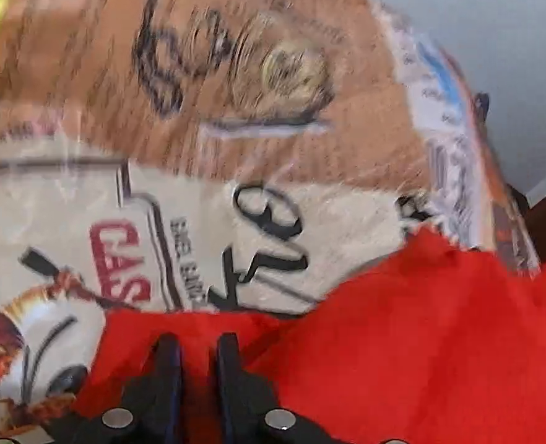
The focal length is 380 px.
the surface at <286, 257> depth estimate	29.1 cm
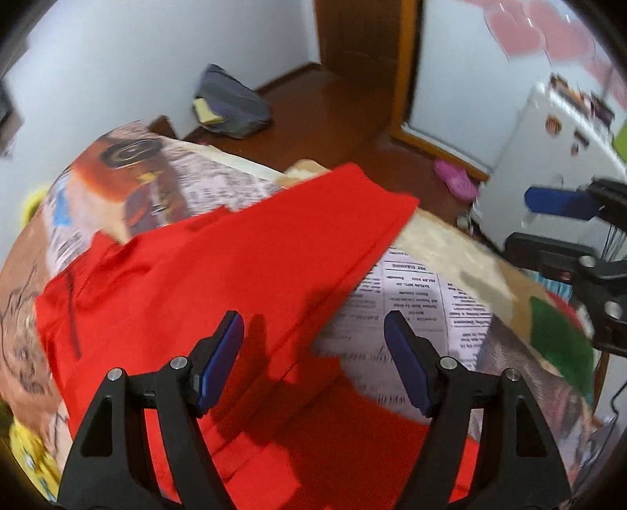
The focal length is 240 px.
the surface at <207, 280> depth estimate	16.3 cm
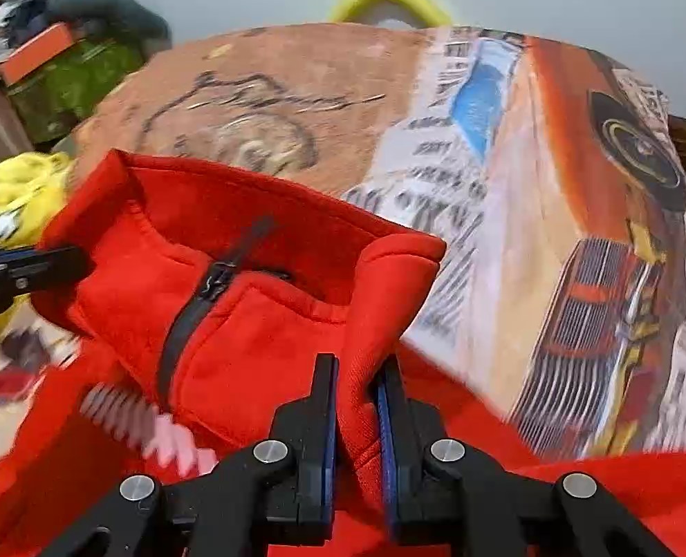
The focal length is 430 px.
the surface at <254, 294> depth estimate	17.5 cm
